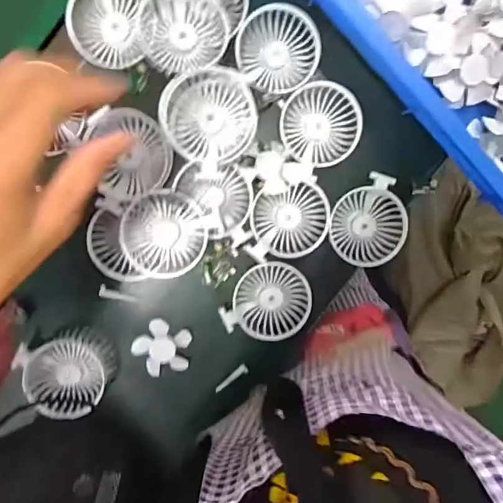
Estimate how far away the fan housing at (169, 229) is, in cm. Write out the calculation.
Opposite edges: (118, 234), (208, 234)
Actual size ≈ 9.8 cm
Size in pixels = 208 - 118 = 90 px
Focal length ≈ 430 px
Depth = focal length * actual size / size in pixels = 430 * 9.8 / 90 = 46.8 cm
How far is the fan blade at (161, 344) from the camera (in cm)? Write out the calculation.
Opposite edges: (131, 345), (189, 344)
Actual size ≈ 7.2 cm
Size in pixels = sqrt((189 - 131)^2 + (345 - 344)^2) = 58 px
Depth = focal length * actual size / size in pixels = 430 * 7.2 / 58 = 53.4 cm
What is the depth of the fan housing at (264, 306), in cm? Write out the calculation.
Opposite edges: (219, 308), (312, 308)
Actual size ≈ 11.1 cm
Size in pixels = 312 - 219 = 93 px
Depth = focal length * actual size / size in pixels = 430 * 11.1 / 93 = 51.3 cm
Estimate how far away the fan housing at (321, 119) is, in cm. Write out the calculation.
Opposite edges: (320, 80), (320, 168)
Actual size ≈ 10.2 cm
Size in pixels = 168 - 80 = 88 px
Depth = focal length * actual size / size in pixels = 430 * 10.2 / 88 = 49.8 cm
